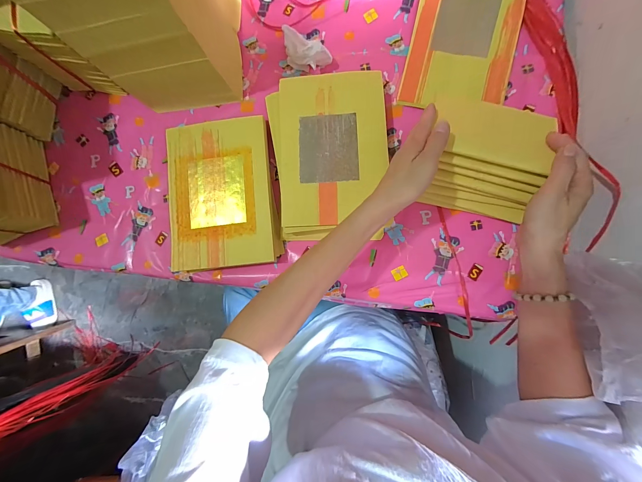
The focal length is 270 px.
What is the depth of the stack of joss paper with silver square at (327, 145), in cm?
42.1
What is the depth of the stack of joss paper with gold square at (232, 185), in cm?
43.8
